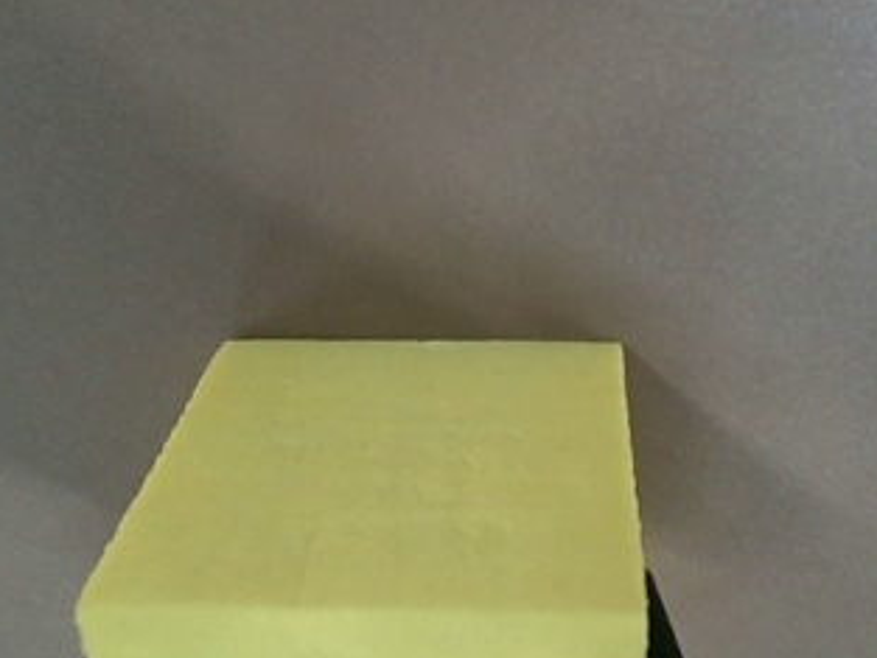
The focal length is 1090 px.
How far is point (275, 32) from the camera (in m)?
0.152
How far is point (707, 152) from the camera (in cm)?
15.3
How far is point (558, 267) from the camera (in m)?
0.162
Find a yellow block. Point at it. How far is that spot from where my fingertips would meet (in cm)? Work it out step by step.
Where the fingertips would meet: pixel (397, 617), depth ≈ 16.4 cm
Yellow block: pixel (360, 611), depth ≈ 11.3 cm
Forward = object depth - fingertip depth = 11.3 - 16.4 = -5.1 cm
Right of the fingertips ≈ -0.1 cm
Down from the fingertips ≈ -1.9 cm
Distance = sqrt(forward^2 + right^2 + down^2) = sqrt((-5.1)^2 + (-0.1)^2 + (-1.9)^2) = 5.4 cm
